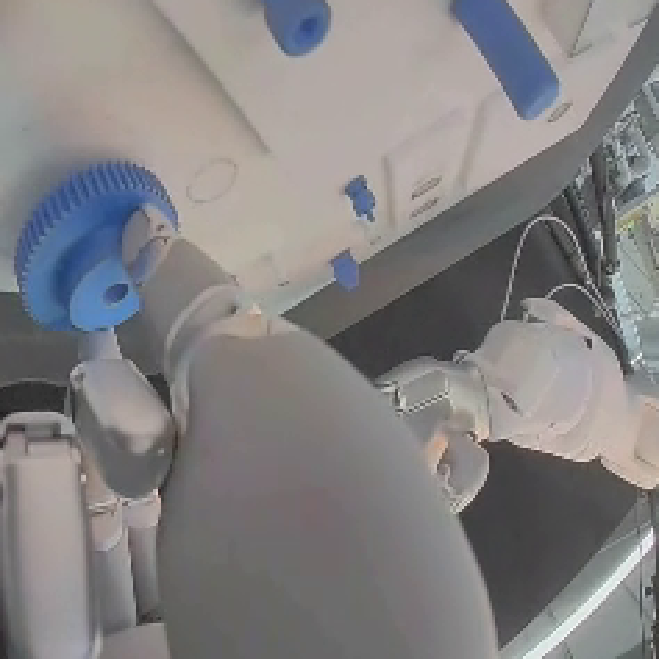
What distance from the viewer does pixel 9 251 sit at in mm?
106

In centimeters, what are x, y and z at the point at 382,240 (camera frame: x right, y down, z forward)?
(5.0, -6.6, 35.6)

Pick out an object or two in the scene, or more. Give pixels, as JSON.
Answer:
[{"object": "gear", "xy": [93, 243]}]

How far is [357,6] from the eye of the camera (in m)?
0.10

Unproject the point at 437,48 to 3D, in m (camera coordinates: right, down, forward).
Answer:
(0.049, -0.090, 0.143)

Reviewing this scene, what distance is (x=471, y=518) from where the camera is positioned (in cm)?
120.4

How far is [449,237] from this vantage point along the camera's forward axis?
1.599ft

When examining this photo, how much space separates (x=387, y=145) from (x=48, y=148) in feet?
0.55

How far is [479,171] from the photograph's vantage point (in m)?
0.30

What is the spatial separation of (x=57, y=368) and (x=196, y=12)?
0.778 feet

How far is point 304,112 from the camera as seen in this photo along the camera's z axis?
138 millimetres

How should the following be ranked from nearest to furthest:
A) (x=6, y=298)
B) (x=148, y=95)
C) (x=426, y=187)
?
1. (x=148, y=95)
2. (x=6, y=298)
3. (x=426, y=187)

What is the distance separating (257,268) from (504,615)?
1.52 m

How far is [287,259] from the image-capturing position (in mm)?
278

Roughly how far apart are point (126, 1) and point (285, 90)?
5.9 centimetres

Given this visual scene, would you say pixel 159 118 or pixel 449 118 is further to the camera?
pixel 449 118

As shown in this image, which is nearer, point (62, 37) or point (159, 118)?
point (62, 37)

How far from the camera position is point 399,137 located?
0.20m
